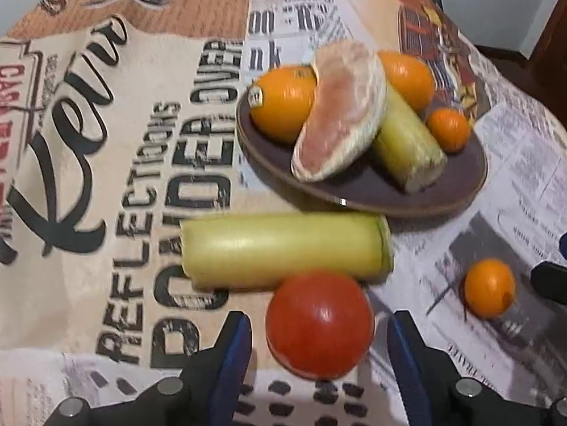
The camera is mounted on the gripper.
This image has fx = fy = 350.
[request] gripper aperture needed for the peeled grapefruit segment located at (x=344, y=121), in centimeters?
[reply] 4.3 centimeters
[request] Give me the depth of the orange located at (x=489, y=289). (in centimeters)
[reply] 17.8 centimeters
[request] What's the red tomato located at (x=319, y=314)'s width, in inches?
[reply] 1.9 inches
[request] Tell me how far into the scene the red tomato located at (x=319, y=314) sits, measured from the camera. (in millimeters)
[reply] 139 millimeters
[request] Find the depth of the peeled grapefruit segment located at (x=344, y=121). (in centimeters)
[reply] 19.7 centimeters
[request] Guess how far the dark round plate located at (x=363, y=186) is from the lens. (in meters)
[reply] 0.226 meters
